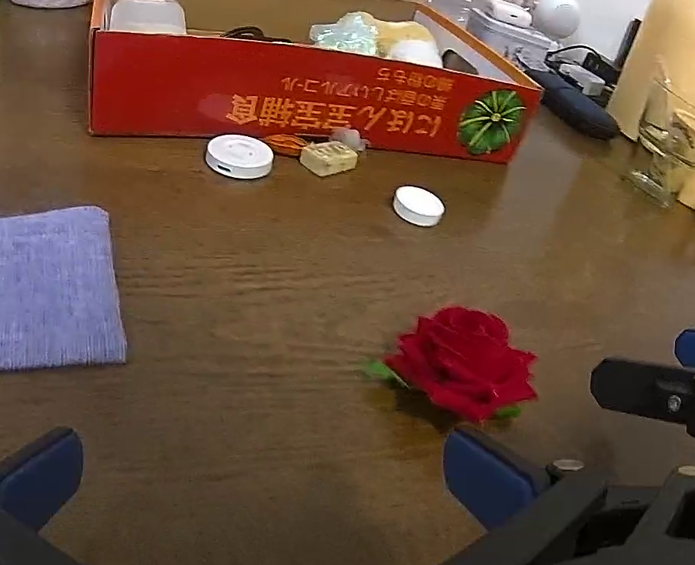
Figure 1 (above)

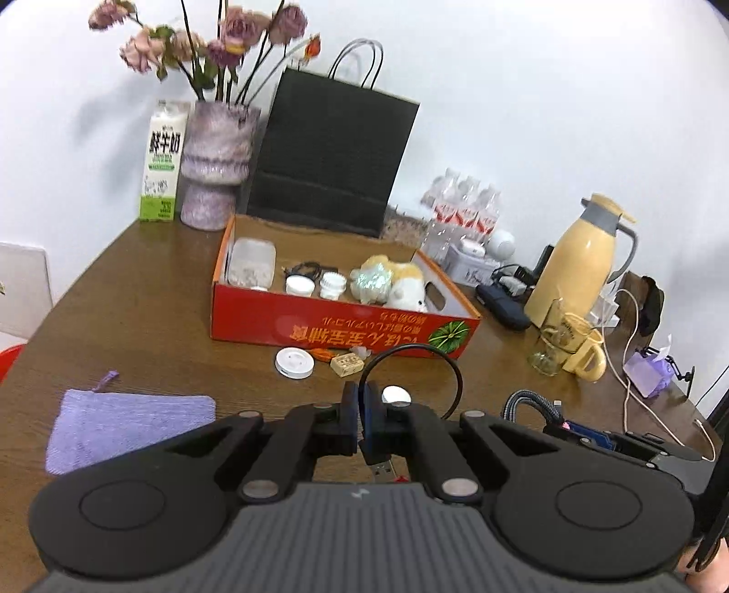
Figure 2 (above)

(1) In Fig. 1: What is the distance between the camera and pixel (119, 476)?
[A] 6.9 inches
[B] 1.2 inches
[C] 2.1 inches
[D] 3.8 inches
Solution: [A] 6.9 inches
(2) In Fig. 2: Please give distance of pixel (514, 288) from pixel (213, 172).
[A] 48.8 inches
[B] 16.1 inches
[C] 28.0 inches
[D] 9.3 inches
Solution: [C] 28.0 inches
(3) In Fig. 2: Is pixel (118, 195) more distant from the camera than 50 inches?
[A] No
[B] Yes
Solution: [A] No
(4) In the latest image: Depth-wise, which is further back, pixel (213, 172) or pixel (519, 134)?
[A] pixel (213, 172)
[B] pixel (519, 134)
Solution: [B] pixel (519, 134)
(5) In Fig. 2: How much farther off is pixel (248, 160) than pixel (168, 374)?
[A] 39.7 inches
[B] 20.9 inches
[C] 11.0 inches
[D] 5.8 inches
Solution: [C] 11.0 inches
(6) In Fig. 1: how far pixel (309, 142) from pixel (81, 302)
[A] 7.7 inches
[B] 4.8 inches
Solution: [A] 7.7 inches
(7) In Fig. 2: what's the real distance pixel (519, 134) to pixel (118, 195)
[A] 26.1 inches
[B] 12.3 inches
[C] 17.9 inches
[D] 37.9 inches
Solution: [D] 37.9 inches
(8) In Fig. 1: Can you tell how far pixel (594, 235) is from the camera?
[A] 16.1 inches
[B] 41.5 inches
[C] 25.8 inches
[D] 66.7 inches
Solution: [A] 16.1 inches
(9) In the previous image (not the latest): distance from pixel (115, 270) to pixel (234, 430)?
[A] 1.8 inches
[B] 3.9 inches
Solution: [B] 3.9 inches
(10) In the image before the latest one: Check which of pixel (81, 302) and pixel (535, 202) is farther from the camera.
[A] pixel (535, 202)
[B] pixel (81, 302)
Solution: [A] pixel (535, 202)
